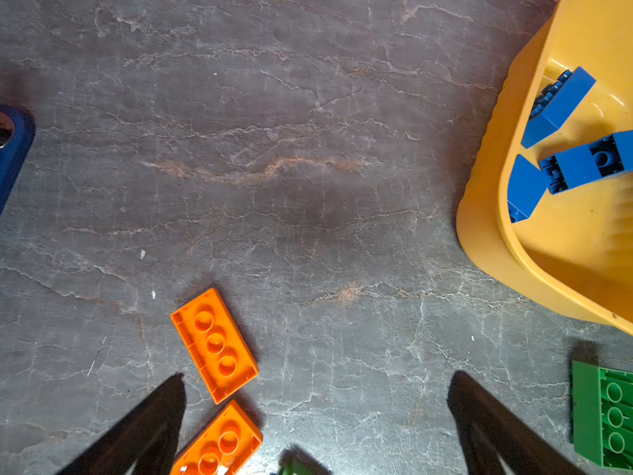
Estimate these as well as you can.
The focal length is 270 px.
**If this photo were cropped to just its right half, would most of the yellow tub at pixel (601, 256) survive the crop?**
Yes.

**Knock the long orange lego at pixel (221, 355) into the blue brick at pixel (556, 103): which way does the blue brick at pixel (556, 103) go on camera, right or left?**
Right.

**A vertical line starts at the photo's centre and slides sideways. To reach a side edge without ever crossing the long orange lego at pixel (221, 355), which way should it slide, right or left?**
Right.

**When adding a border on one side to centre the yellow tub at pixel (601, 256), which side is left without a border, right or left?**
Left.

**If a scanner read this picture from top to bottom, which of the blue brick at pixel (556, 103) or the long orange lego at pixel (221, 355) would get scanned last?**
The long orange lego.

